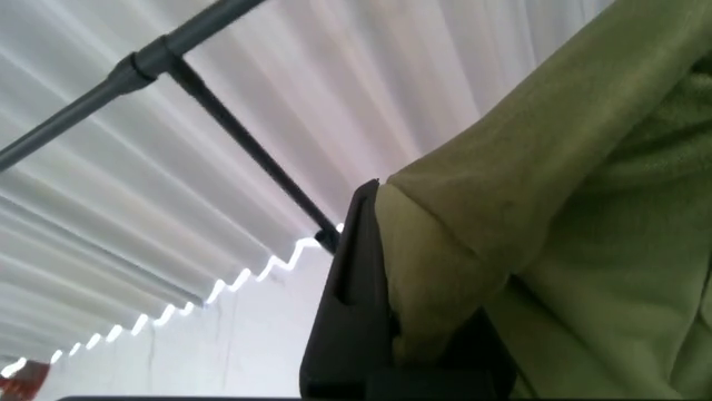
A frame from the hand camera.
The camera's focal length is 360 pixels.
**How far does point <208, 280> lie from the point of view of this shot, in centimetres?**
176 centimetres

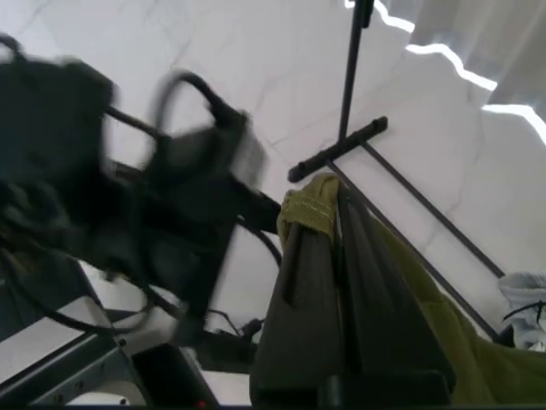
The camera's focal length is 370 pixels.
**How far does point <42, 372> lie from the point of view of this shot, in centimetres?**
48 centimetres

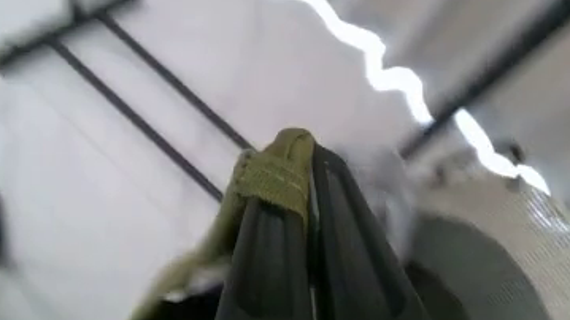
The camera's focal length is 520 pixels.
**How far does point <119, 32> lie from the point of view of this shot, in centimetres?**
119 centimetres

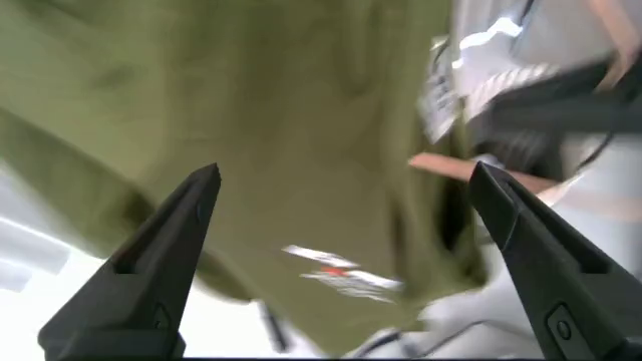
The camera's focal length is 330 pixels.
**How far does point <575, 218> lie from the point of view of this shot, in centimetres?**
116 centimetres

